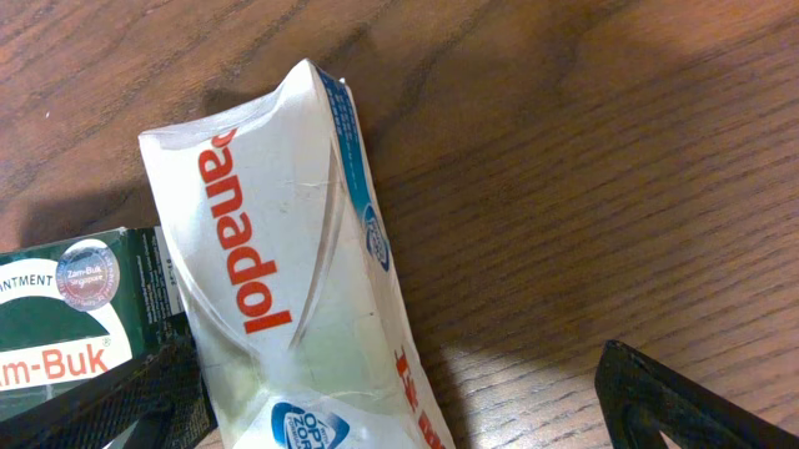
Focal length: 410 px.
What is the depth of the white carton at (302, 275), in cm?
9.5
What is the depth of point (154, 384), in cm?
7.9
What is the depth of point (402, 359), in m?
0.09
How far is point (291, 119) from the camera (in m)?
0.09
